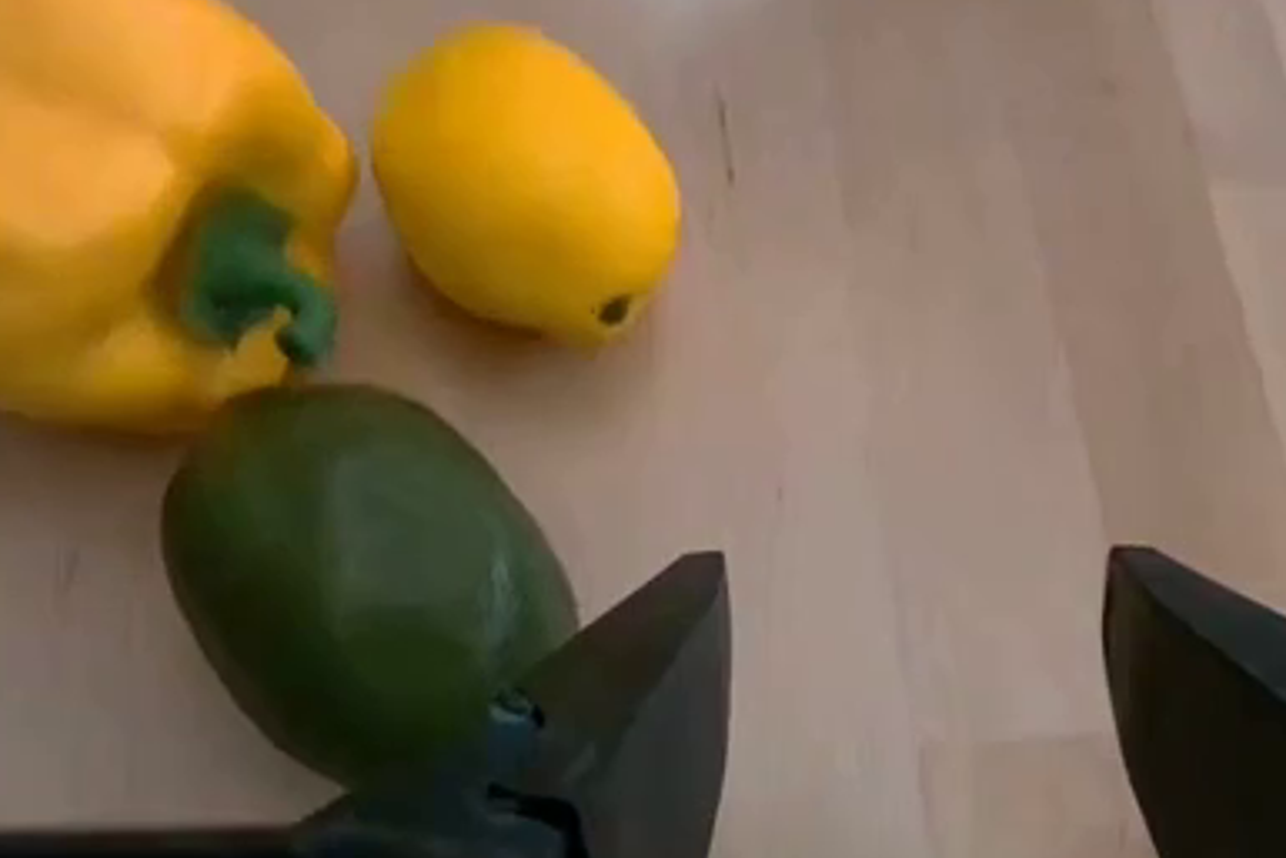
If the robot turned its wrist camera as little as possible so that the green avocado ended up dead centre, would it turn left or right? -> left
Going to the yellow pepper at (41, 165) after the lemon, would the gripper head left or right? -> left
If the image were mistakenly rotated a full 360 degrees, which side of centre would the green avocado land on, left or right? -> left
To tow the lemon farther from the yellow pepper at (41, 165), which way should the robot drag it, left or right? -> right
If the photo is trimmed a little at a time from the top, which of the yellow pepper at (41, 165) or the green avocado gets cut off first? -> the yellow pepper
